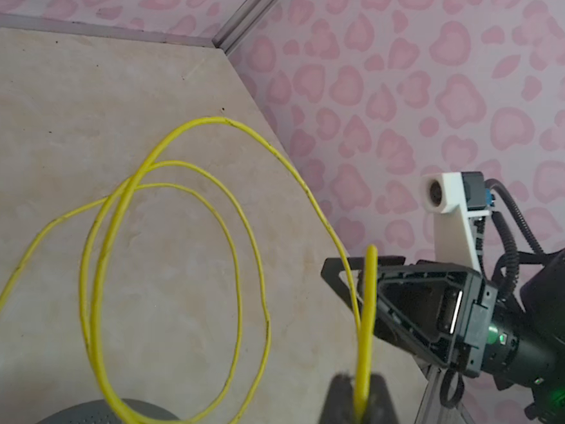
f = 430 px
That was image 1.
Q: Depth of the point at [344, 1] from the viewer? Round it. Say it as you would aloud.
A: Seventy-six centimetres
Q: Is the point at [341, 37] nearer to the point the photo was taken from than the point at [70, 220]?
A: No
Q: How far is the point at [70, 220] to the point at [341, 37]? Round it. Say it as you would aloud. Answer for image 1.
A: Fifty-four centimetres
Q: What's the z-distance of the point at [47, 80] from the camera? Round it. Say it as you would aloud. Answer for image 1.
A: Fifty-four centimetres
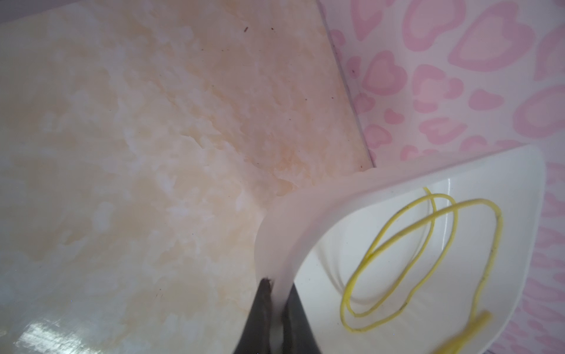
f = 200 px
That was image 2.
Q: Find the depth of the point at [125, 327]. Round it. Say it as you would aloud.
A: Nineteen centimetres
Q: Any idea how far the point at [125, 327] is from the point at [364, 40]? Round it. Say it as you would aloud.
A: Forty-nine centimetres
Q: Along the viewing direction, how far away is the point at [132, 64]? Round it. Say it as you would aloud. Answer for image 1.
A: Sixty-six centimetres
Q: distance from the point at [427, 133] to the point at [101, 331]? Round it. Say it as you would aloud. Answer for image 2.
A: Fifty-three centimetres
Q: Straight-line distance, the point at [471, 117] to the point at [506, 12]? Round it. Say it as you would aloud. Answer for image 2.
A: Thirteen centimetres
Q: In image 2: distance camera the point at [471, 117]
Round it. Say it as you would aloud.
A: Thirty-one centimetres
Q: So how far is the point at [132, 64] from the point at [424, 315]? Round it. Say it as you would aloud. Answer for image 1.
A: Fifty-four centimetres
